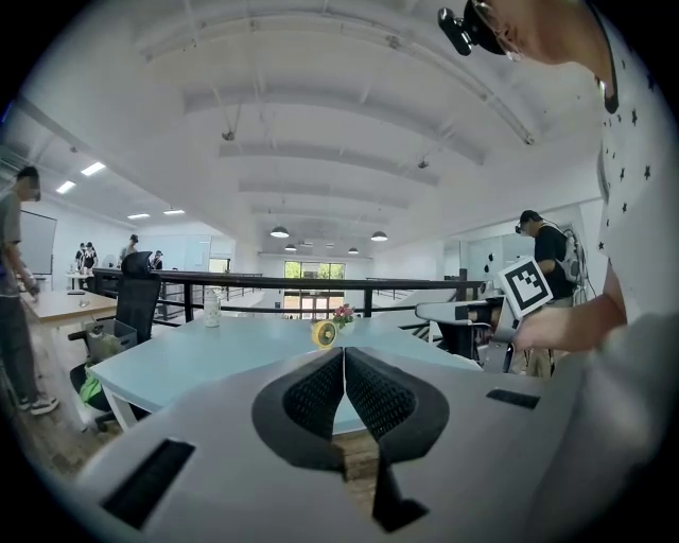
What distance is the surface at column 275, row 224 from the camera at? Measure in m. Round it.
6.3 meters.
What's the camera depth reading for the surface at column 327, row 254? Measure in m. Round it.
6.9 meters.
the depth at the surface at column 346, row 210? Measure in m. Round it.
5.7 meters.
